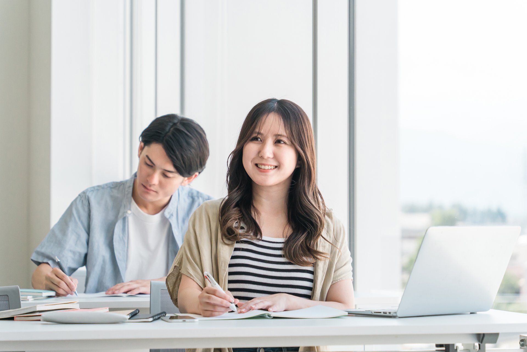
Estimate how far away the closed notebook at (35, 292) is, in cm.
335.2
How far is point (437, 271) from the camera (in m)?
2.702
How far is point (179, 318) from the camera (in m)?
2.687
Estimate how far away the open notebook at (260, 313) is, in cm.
271.3
